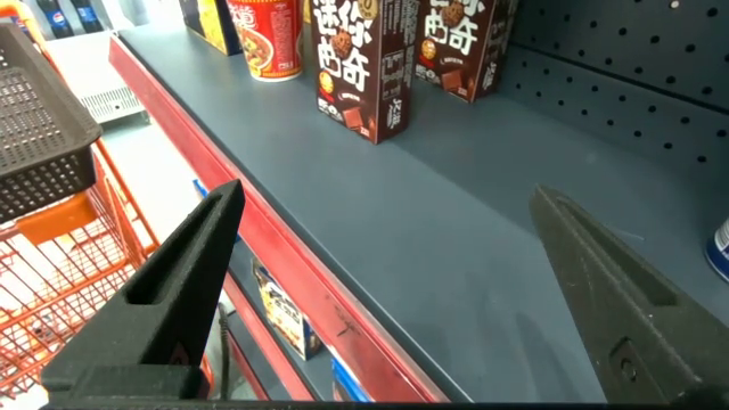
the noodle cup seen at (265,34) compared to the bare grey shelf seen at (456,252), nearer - The bare grey shelf
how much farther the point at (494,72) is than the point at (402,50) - 0.095 m
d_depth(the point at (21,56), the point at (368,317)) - 0.368 m
